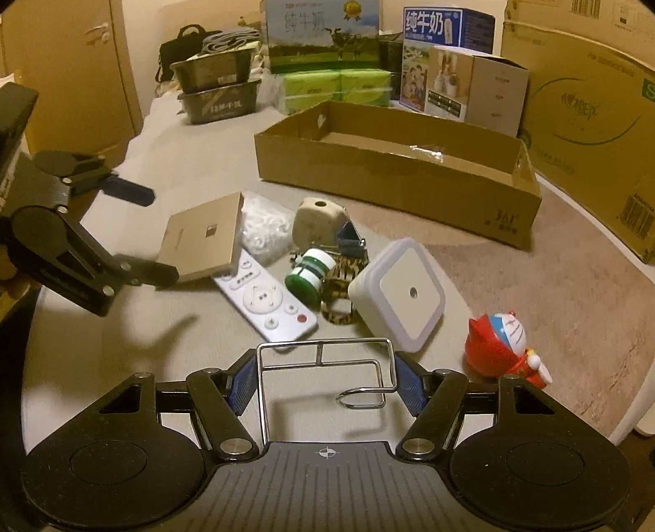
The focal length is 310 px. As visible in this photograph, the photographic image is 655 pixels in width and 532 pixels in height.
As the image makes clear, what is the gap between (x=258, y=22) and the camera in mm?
1171

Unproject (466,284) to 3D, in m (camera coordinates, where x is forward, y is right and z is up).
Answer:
(0.261, 0.125, -0.016)

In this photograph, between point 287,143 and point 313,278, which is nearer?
point 313,278

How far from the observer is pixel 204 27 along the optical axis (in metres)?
1.205

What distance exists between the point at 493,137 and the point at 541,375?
1.288 feet

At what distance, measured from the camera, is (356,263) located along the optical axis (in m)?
0.244

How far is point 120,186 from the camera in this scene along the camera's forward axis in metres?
0.223

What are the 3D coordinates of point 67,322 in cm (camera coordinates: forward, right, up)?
(22.5, -25.9, -5.2)

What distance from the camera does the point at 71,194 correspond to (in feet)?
0.552

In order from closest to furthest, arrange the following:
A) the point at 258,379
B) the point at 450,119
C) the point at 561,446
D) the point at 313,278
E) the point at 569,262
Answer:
the point at 561,446
the point at 258,379
the point at 313,278
the point at 569,262
the point at 450,119

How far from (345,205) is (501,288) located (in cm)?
19.0

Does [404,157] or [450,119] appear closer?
[404,157]

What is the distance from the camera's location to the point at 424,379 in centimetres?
9.7

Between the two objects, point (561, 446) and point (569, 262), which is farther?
point (569, 262)

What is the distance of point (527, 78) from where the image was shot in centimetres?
38.5

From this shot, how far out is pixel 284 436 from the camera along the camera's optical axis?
6.65 inches

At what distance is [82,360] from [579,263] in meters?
0.522

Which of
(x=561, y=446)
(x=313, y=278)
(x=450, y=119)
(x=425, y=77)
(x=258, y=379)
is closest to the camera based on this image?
(x=561, y=446)

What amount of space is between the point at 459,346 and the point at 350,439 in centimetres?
10.8

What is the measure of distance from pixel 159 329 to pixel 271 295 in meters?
0.100

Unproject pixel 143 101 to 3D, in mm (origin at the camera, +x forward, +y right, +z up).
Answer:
(1397, -1068, 976)

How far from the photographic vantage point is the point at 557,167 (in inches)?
16.00

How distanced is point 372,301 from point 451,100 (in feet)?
1.444
